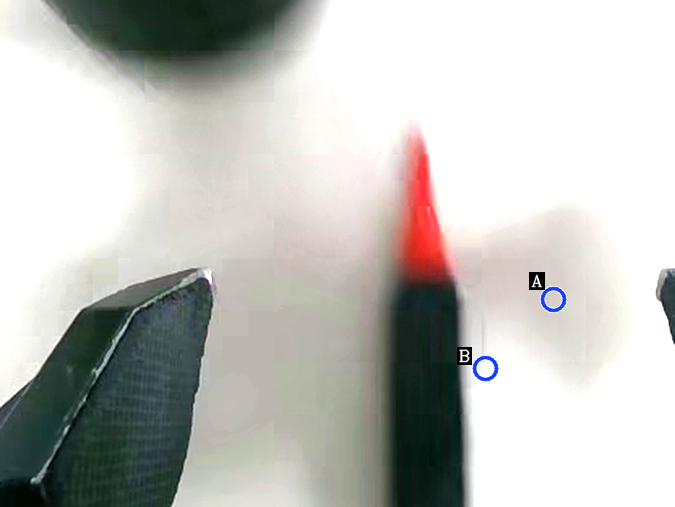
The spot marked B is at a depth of 11.5 cm.
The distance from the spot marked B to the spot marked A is 1.8 cm.
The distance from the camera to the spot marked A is 11.7 cm.
